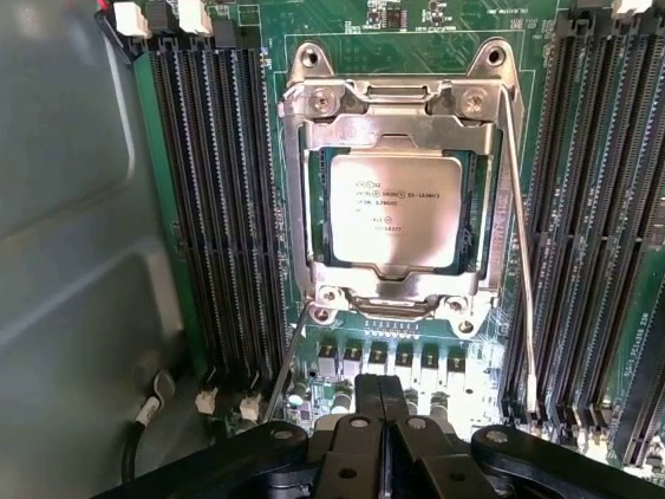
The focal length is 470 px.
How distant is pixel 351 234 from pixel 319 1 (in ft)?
0.242

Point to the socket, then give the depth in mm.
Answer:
(390,102), 144 mm

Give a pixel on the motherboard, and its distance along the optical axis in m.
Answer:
(354,6), 0.140 m

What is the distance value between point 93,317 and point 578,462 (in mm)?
147

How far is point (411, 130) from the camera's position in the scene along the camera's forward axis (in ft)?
0.474

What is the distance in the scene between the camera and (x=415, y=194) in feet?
0.498

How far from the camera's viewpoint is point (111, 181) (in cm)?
16.0

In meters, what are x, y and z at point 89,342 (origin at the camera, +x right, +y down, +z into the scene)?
(-0.081, 0.031, 0.155)

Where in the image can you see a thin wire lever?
(526, 269)

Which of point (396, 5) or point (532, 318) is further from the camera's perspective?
point (532, 318)

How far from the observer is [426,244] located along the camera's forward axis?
0.158 metres

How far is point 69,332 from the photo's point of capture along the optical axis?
5.73 inches

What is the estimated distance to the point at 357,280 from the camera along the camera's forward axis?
0.558 ft

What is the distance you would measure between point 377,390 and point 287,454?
1.78 inches

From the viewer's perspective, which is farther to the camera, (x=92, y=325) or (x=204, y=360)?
(x=204, y=360)

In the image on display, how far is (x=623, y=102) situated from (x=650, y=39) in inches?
0.65

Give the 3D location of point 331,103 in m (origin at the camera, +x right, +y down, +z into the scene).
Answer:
(0.000, -0.046, 0.146)

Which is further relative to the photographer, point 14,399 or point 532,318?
point 532,318

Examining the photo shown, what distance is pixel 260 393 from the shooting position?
0.199m

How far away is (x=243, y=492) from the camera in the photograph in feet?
0.302

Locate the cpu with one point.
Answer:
(392, 209)
